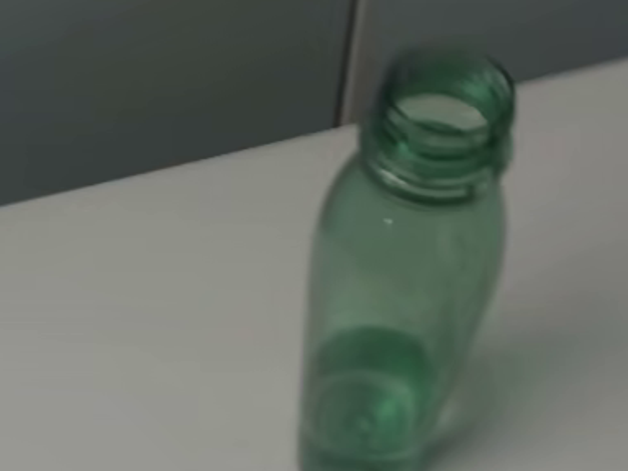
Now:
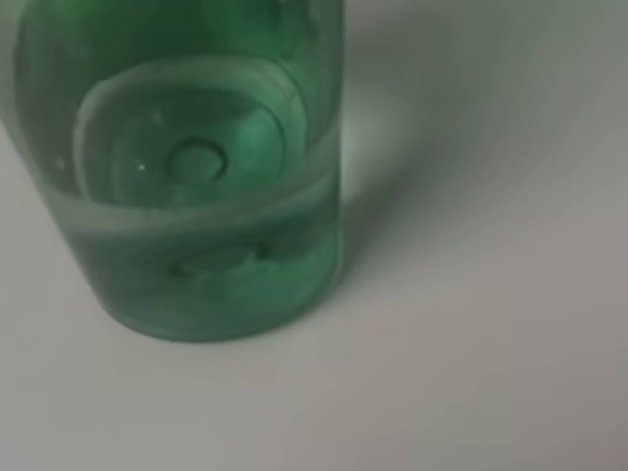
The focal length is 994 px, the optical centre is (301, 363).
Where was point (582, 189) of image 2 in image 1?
[535, 457]
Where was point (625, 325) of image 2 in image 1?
out of view
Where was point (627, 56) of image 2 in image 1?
[570, 394]
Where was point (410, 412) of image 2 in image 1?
out of view
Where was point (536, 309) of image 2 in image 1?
out of view
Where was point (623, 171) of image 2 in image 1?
[556, 452]
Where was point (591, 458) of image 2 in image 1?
out of view
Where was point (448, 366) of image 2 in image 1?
out of view
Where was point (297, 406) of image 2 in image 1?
out of view
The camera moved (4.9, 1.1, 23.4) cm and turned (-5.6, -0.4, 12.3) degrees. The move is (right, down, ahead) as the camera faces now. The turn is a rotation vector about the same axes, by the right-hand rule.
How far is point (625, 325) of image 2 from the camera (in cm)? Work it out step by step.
Same point in image 1: out of view, so can't triangulate
Estimated depth ≈ 19.8 cm
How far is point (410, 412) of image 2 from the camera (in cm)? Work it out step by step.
Same point in image 1: out of view, so can't triangulate
Estimated depth ≈ 19.2 cm
